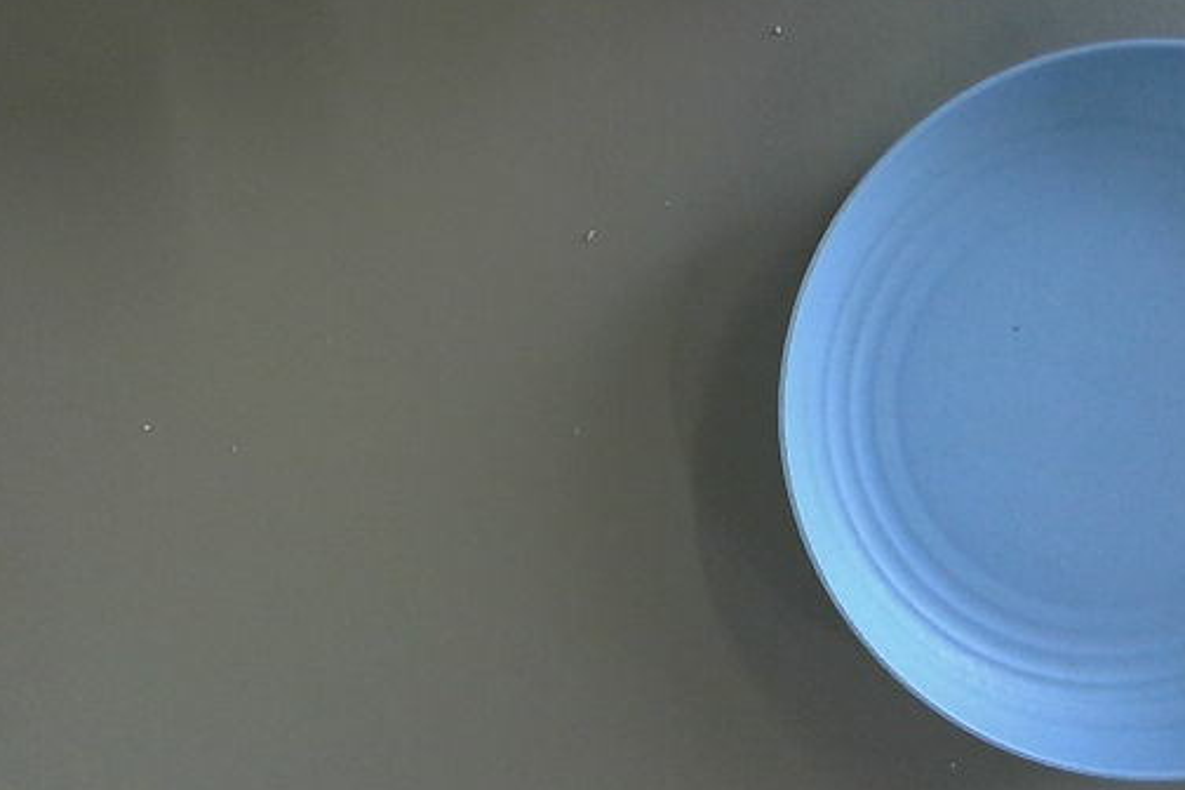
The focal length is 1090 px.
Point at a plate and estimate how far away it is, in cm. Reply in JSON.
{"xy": [1016, 417], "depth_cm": 35.8}
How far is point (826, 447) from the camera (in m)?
0.350
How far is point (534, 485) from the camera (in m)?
0.365
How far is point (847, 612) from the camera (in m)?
0.342
